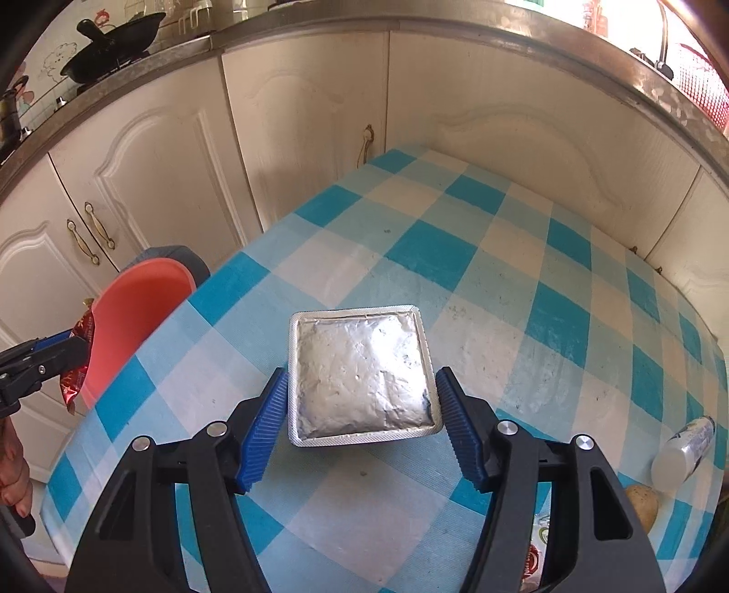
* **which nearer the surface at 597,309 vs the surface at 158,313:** The surface at 597,309
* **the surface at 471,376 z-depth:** 14.7 centimetres
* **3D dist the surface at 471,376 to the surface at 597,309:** 14.1 centimetres
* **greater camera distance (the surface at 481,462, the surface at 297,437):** The surface at 297,437
